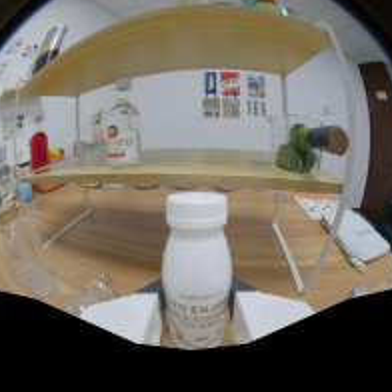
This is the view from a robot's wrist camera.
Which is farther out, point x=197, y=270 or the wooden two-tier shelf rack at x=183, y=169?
The wooden two-tier shelf rack at x=183, y=169
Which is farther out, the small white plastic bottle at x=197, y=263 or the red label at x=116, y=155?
The red label
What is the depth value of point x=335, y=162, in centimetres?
Approximately 171.5 cm
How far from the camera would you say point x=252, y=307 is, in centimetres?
Approximately 7.4 cm
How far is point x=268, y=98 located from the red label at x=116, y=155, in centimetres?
Approximately 199.8 cm
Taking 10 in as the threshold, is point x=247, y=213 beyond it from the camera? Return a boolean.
True
